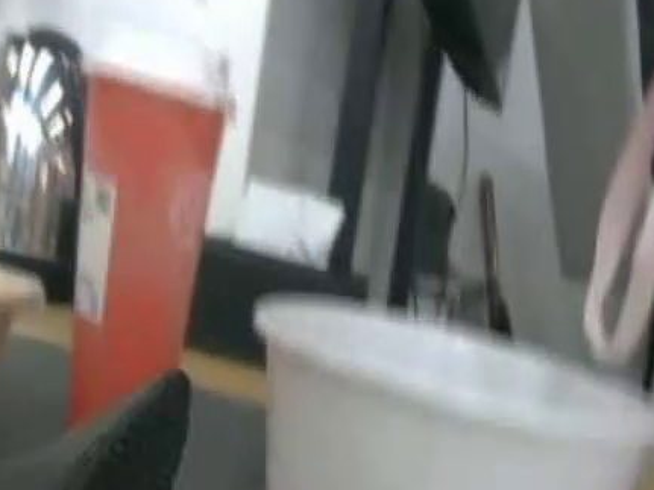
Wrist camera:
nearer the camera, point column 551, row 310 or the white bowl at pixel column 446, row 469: white bowl at pixel column 446, row 469
